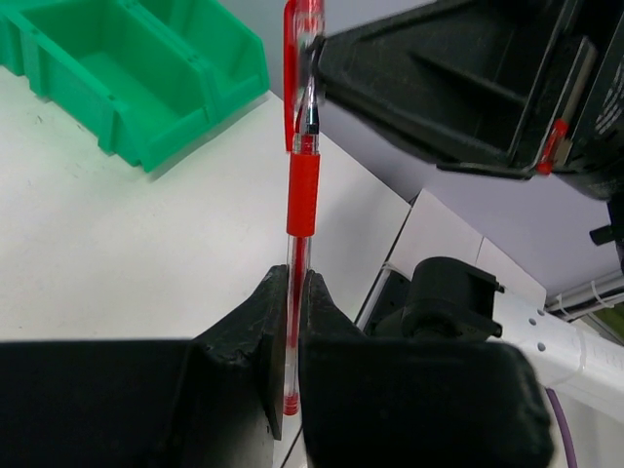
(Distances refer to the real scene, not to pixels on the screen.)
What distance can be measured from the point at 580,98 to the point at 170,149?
0.38 metres

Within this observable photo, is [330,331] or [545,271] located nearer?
[330,331]

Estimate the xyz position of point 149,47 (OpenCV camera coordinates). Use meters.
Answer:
(-0.184, -0.215, 0.429)

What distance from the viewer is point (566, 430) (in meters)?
0.49

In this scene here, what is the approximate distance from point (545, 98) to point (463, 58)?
3.2cm

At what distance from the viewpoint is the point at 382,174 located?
0.64 m

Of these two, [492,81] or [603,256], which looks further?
[603,256]

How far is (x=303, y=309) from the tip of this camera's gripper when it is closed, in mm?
47

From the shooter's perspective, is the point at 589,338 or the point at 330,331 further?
the point at 589,338

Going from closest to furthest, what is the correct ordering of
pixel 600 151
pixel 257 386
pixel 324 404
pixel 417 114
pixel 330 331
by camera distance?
pixel 324 404 → pixel 257 386 → pixel 330 331 → pixel 417 114 → pixel 600 151

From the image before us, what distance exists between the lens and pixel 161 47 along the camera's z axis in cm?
42.2

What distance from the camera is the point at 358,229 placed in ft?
1.71

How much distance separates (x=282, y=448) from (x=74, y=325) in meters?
0.21

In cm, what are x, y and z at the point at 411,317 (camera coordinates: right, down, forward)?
(8.7, 6.9, 33.2)

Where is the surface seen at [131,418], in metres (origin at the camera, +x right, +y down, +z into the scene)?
(-0.014, 0.014, 0.030)

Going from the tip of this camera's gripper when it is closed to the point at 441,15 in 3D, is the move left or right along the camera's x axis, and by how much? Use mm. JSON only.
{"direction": "right", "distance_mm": 51}

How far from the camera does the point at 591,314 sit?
2.117 feet

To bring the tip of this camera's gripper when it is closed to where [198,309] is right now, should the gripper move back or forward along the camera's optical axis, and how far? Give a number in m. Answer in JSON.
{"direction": "forward", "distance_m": 0.217}

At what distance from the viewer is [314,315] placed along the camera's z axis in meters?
0.10

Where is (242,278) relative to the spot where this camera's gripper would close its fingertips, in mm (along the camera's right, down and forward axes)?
(-68, 27, 256)

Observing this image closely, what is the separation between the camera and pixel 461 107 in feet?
0.47

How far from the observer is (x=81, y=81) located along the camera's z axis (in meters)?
0.35

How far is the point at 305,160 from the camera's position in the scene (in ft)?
0.42

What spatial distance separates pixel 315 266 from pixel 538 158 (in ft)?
1.11

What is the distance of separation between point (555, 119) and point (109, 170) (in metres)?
0.40

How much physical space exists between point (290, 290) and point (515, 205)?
54.4 cm

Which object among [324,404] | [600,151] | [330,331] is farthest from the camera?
[600,151]
